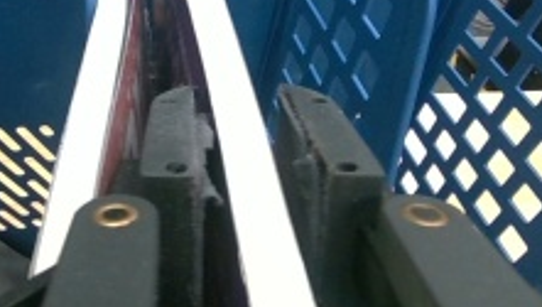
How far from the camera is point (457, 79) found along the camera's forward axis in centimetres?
25.6

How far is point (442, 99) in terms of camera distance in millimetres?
273

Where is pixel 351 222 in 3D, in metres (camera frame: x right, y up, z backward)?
(0.011, -0.009, -0.079)

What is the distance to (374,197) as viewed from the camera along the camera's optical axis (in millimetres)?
77

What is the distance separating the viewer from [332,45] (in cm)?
18.7

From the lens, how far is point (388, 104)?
15.8 centimetres

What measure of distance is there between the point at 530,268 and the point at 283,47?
130 millimetres

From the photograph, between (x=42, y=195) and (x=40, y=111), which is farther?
(x=42, y=195)

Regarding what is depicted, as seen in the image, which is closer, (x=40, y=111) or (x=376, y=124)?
(x=376, y=124)

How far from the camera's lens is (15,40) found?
0.199m

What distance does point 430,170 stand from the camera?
0.927ft

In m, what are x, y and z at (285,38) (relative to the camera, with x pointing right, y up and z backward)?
(0.006, 0.048, -0.224)

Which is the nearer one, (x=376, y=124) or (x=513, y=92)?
(x=376, y=124)

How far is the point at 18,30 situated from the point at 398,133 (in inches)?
5.81

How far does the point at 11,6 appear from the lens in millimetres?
187

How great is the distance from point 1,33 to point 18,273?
0.483 feet

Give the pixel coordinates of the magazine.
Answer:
(221, 52)

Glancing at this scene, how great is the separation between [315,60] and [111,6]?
0.116 meters
